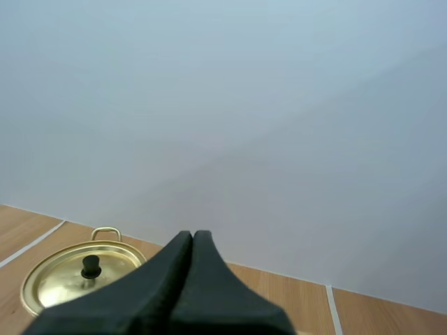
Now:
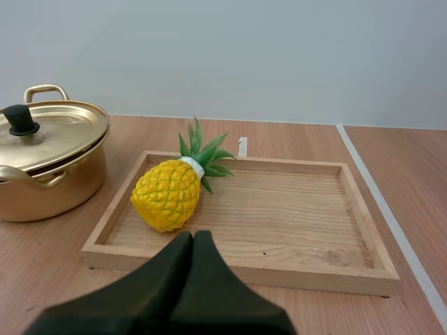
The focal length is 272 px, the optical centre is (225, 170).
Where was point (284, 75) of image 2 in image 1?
[286, 241]
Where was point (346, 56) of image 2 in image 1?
[334, 238]
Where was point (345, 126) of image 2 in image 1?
[333, 289]
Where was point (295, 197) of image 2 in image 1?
out of view
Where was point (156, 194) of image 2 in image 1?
out of view
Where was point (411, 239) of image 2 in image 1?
out of view
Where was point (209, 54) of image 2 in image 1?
[230, 217]
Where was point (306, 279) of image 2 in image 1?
out of view
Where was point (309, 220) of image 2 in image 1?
out of view
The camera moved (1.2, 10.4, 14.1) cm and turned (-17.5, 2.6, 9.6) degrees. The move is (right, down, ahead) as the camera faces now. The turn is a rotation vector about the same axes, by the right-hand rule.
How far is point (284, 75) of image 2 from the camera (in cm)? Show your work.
In image 1: (286, 241)
Lens distortion: small
Corrected for the turn = (286, 241) rotated by (17.5, -2.6, -9.6) degrees = (275, 147)
Disparity in y = 147 − 75 = 72 px
Pixels from centre = 147 − 170 = -23 px
Depth = (focal length × move down − pixels from centre × move ahead) ÷ disparity = (272 × 10.4 − (-23) × 14.1) ÷ 72 = (2828.8 − (-324.3)) ÷ 72 = 3153.1 ÷ 72 = 43.8 cm
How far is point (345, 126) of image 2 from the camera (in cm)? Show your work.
In image 1: (333, 289)
Lens distortion: small
Corrected for the turn = (333, 289) rotated by (17.5, -2.6, -9.6) degrees = (322, 182)
Disparity in y = 182 − 126 = 56 px
Pixels from centre = 182 − 170 = 12 px
Depth = (focal length × move down − pixels from centre × move ahead) ÷ disparity = (272 × 10.4 − 12 × 14.1) ÷ 56 = (2828.8 − 169.2) ÷ 56 = 2659.6 ÷ 56 = 47.5 cm
